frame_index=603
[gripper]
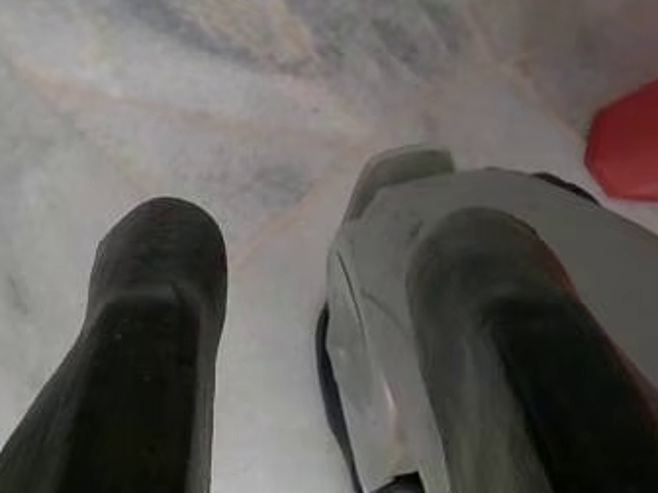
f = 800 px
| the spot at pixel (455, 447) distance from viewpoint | 82 millimetres |
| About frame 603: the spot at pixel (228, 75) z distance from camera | 553 millimetres |
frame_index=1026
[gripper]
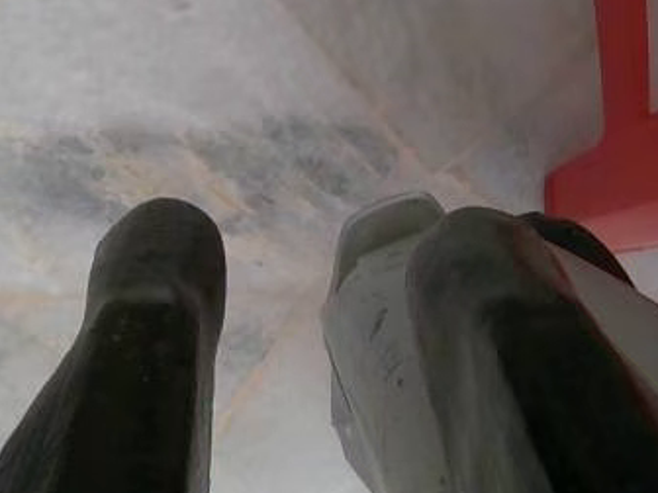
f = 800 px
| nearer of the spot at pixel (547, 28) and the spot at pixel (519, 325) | the spot at pixel (519, 325) |
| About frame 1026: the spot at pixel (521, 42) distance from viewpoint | 539 millimetres |
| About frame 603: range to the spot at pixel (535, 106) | 559 millimetres |
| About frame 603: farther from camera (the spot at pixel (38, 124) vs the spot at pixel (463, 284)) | the spot at pixel (38, 124) |
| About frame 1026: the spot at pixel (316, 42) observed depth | 538 millimetres |
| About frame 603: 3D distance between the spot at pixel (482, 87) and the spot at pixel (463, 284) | 494 millimetres |
